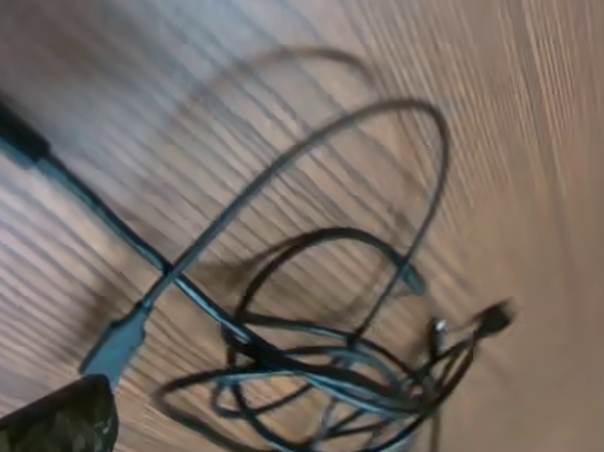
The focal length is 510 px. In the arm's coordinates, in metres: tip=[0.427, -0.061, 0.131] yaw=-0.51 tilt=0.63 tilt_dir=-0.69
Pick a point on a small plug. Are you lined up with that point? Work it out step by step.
Small plug: at (111, 355)
Going straight down, the gripper lands at: (153, 153)
Error right in the picture ≈ -0.036 m
Error up in the picture ≈ -0.083 m
Picture right, in the arm's axes = (cos(yaw), sin(yaw)) = (cos(-0.51), sin(-0.51)) = (0.873, -0.488)
Picture up, in the arm's axes = (-sin(yaw), cos(yaw)) = (0.488, 0.873)
Move = error right * picture right + error up * picture up = -0.036 * (0.873, -0.488) + (-0.083) * (0.488, 0.873) = (-0.072, -0.055) m
New position = tip + move = (0.427, -0.061) + (-0.072, -0.055) = (0.355, -0.116) m
Distance to move = sqrt((-0.072)^2 + (-0.055)^2) = 0.091 m
Lined up (within 0.02 m)? 0.091 >= 0.02, so no
